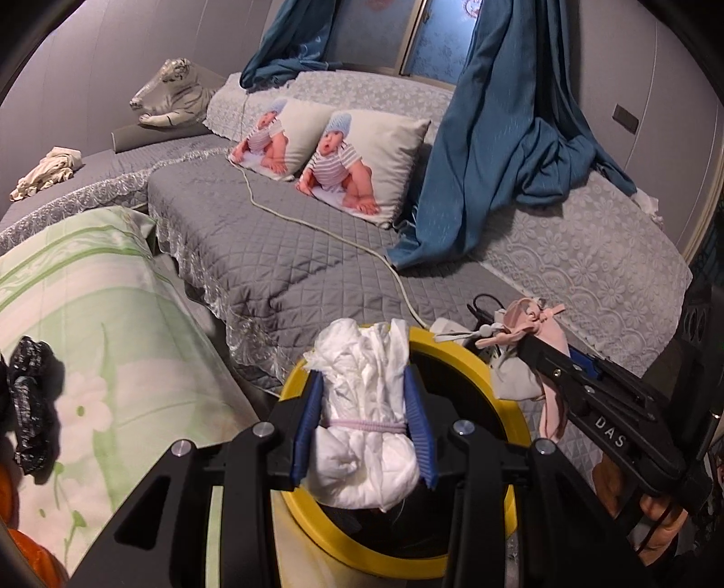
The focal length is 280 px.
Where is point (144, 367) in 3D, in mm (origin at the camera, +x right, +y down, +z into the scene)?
(-188, 52, 182)

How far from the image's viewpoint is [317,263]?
57.6 centimetres

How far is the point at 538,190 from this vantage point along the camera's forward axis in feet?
2.06

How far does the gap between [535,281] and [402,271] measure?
45.7cm

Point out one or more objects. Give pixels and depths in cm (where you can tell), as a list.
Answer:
- yellow-rimmed bin [511,497]
- green floral pillow [91,326]
- cream cloth [45,172]
- rolled white diaper [366,407]: 10.4 cm
- grey quilted sofa [271,253]: 55.3 cm
- blue curtain [497,149]: 65.7 cm

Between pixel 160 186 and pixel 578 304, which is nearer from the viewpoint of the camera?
pixel 578 304

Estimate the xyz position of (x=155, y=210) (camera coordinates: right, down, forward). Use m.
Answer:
(-0.786, -0.373, 0.795)

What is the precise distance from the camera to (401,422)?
10.9cm

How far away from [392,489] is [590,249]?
2.893ft

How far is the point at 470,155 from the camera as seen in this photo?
713 mm

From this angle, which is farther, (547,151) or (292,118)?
(292,118)

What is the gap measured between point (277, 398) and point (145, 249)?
1.460 ft

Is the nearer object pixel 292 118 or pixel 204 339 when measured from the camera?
pixel 204 339

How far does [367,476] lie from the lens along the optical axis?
3.56 inches

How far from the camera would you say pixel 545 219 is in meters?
0.67

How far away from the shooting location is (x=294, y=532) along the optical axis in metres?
0.14

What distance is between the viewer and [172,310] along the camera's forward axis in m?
0.29

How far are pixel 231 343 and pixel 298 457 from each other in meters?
0.56
